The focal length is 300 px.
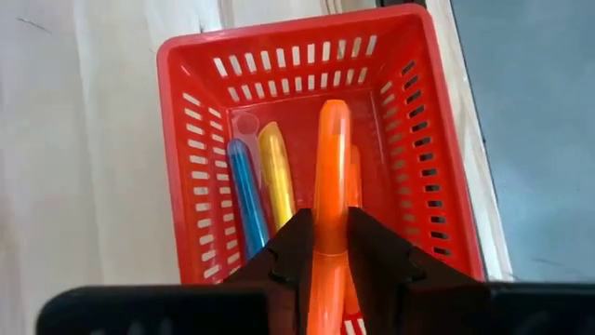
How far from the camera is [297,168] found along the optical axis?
17.0 cm

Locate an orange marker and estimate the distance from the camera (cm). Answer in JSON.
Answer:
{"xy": [331, 177], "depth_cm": 9.7}

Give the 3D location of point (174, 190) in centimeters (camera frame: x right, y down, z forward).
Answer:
(-4.9, 0.9, 11.5)

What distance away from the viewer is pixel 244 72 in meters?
0.142

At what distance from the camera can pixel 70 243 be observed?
172mm

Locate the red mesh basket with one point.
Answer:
(191, 140)

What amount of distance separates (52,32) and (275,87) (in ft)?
0.484

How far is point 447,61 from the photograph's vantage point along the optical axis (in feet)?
0.572

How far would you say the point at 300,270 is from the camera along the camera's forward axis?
0.219 ft

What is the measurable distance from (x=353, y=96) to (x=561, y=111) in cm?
83.4

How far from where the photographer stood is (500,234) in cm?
16.4

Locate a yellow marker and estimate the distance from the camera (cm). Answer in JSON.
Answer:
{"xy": [277, 172], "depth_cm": 16.0}

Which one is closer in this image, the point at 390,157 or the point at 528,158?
the point at 390,157

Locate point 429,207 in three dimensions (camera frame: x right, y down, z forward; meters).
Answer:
(0.057, 0.018, 0.134)

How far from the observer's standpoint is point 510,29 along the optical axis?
0.741 meters

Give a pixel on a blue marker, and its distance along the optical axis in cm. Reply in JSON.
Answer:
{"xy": [245, 191], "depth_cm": 16.0}

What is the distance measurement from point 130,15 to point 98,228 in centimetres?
13.1

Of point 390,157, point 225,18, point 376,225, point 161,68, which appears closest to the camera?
point 376,225

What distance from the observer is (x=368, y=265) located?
0.078m

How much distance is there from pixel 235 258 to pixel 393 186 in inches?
3.64

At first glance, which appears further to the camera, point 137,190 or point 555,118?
point 555,118
